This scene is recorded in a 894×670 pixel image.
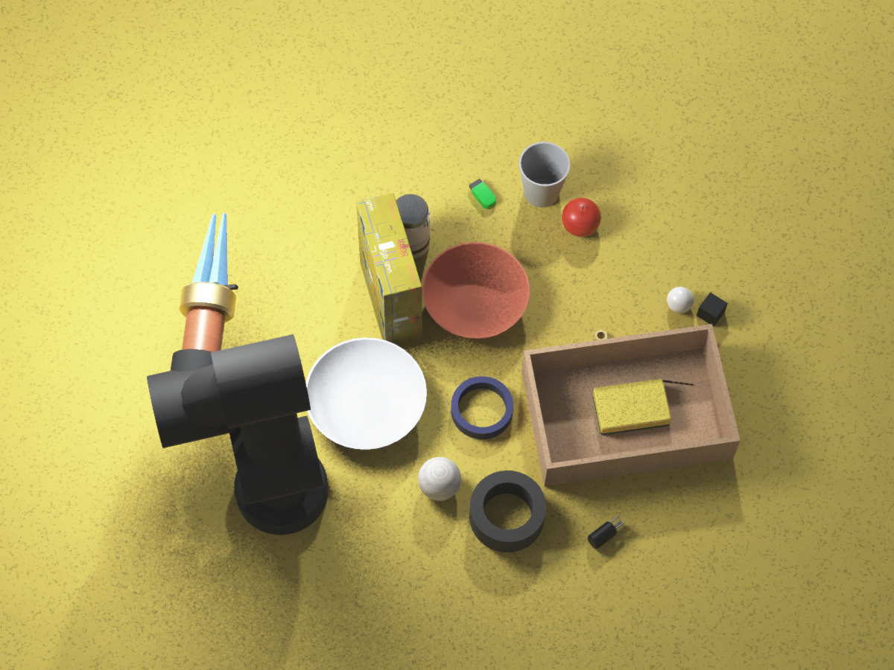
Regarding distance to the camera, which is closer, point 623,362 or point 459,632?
point 459,632

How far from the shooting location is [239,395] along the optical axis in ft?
8.82

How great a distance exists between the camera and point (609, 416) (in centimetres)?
306.6

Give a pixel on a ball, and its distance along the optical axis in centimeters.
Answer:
[439,479], 298.0 centimeters

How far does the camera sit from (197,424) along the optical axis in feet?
9.36

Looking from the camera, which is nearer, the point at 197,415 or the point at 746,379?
the point at 197,415

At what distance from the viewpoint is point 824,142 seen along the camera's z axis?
10.881 ft

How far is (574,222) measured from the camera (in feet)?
10.46

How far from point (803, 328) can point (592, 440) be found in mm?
398

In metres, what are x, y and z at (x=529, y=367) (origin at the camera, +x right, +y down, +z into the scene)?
(0.128, 0.050, 3.050)

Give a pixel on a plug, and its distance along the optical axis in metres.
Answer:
(483,193), 3.248 metres

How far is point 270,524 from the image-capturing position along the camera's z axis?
297.7 centimetres

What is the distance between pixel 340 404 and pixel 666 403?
511 millimetres

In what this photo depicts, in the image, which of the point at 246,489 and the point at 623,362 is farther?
the point at 623,362

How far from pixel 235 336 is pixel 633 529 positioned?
0.70 m

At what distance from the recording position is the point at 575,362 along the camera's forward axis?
3.12 meters

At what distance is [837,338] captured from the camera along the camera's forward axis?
10.368 ft

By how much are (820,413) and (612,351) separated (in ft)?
1.13

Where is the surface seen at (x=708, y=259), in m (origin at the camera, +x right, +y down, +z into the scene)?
(0.428, -0.124, 3.219)
